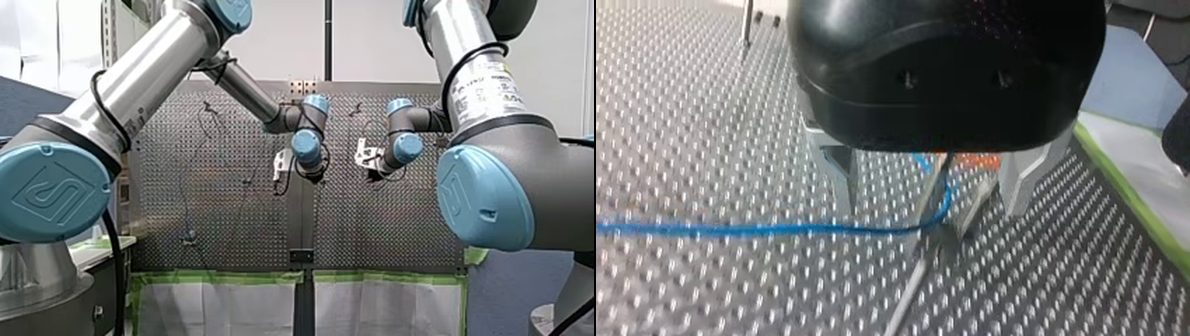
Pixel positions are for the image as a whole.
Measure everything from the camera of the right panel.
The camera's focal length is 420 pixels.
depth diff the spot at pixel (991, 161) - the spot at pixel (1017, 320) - 210 mm
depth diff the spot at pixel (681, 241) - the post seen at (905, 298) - 68 mm
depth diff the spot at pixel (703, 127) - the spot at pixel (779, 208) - 56 mm
